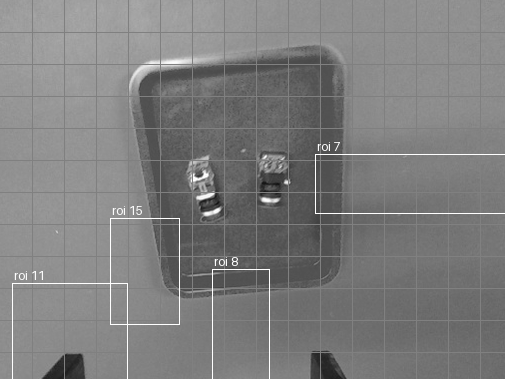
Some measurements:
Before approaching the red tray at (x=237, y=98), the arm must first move 0.027 metres to the right and 0.204 metres up.
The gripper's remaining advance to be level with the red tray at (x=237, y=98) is 0.352 metres.
